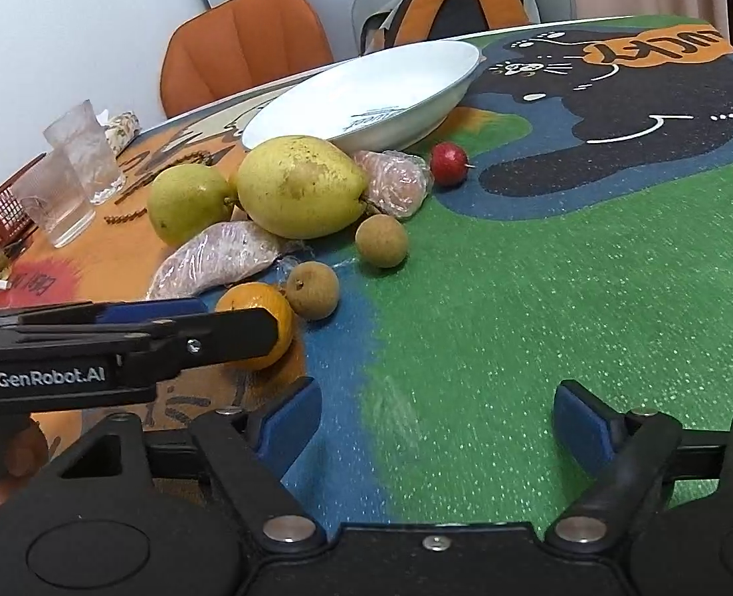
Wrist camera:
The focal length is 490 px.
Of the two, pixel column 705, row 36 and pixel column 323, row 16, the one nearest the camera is pixel column 705, row 36.
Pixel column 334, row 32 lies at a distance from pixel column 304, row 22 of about 12.5 centimetres.
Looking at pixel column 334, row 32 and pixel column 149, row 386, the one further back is pixel column 334, row 32.
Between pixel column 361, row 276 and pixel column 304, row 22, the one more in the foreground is pixel column 361, row 276.
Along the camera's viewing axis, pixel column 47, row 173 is 48.3 centimetres out.
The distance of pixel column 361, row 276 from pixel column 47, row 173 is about 45.9 centimetres.
